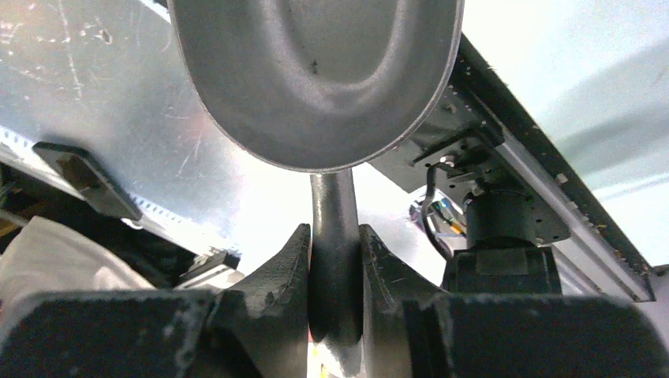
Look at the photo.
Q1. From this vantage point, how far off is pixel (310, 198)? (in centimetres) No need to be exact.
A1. 44 centimetres

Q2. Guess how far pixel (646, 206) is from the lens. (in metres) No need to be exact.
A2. 0.33 metres

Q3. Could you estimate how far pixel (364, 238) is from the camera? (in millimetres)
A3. 122 millimetres

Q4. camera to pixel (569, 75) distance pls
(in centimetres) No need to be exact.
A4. 25 centimetres

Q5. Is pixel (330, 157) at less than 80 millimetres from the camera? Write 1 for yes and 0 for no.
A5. 0

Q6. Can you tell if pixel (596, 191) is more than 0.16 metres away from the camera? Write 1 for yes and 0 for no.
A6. 1

